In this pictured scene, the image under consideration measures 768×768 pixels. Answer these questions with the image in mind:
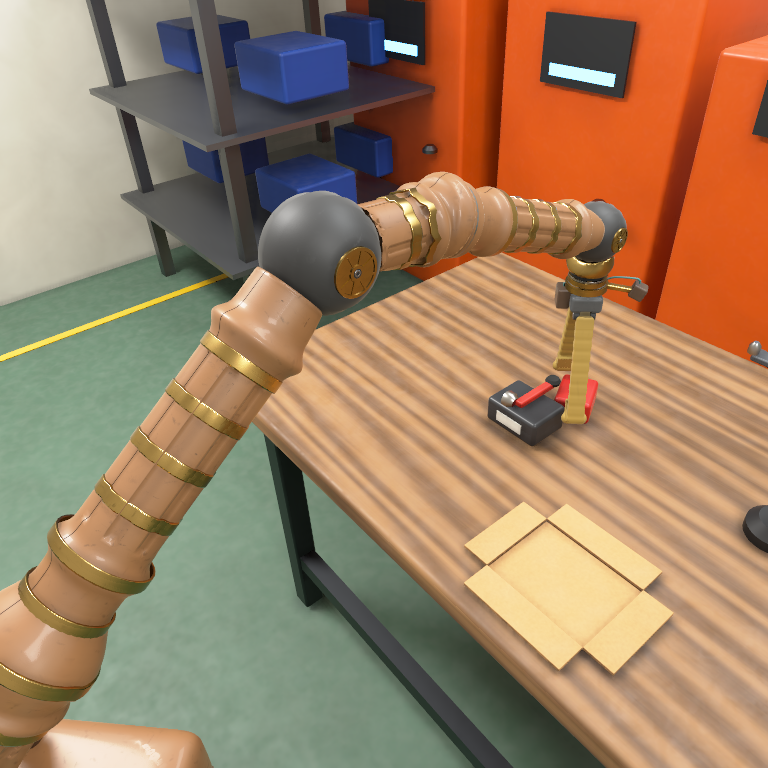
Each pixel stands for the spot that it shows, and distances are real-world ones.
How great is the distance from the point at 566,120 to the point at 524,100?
0.700 ft

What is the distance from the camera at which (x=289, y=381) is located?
56.06 inches

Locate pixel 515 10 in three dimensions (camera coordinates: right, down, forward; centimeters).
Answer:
(48.8, -138.7, 243.9)

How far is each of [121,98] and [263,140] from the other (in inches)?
27.02

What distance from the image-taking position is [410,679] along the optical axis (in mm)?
1493

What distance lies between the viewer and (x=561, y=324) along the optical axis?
1556 mm

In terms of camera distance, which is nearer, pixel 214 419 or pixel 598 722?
pixel 214 419

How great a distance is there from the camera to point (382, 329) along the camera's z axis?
61.92 inches

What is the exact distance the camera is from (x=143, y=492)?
0.63m

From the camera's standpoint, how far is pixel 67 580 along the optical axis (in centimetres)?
61.9

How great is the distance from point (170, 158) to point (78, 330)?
3.686 ft

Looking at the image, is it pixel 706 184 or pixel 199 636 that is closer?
pixel 199 636

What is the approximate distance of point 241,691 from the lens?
1725 mm

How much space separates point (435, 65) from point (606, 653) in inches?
98.43

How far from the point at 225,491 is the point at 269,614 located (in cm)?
54.0

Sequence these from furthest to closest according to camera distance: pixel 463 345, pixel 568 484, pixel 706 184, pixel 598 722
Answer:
pixel 706 184, pixel 463 345, pixel 568 484, pixel 598 722

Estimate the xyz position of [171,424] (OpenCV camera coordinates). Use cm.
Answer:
(-20.4, 3.9, 63.1)

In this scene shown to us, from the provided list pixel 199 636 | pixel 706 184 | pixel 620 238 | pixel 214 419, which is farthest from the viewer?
pixel 706 184

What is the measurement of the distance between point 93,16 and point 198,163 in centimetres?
74.5

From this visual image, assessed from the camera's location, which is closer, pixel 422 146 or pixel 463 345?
pixel 463 345

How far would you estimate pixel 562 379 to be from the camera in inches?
51.65

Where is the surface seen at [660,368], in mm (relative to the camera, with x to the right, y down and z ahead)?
(591, -33, 1403)

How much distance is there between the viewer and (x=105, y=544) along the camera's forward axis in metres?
0.62
